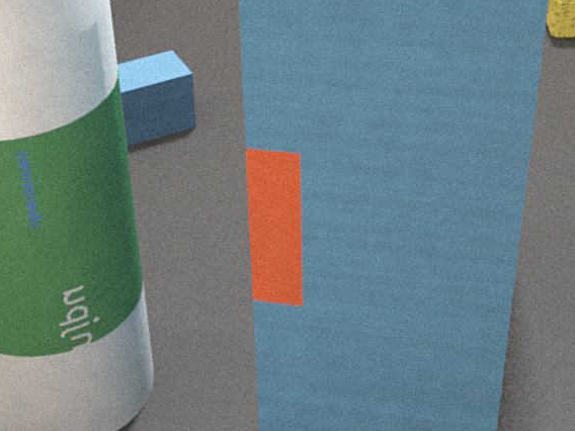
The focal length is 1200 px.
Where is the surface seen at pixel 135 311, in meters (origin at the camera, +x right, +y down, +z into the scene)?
(-0.046, 0.029, 0.362)

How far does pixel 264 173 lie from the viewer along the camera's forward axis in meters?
0.256

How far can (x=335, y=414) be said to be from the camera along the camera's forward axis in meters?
0.295

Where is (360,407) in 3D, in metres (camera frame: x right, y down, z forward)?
(0.018, 0.046, 0.292)

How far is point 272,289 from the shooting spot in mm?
275

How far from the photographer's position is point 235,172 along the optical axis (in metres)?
0.487

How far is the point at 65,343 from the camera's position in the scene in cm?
34.5

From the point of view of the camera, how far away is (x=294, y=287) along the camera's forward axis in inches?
10.76

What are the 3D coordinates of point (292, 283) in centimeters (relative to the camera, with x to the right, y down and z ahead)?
(0.1, 1.5, 27.3)

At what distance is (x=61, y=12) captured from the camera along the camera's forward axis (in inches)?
11.49

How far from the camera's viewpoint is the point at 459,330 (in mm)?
271

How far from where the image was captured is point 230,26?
58.7 cm
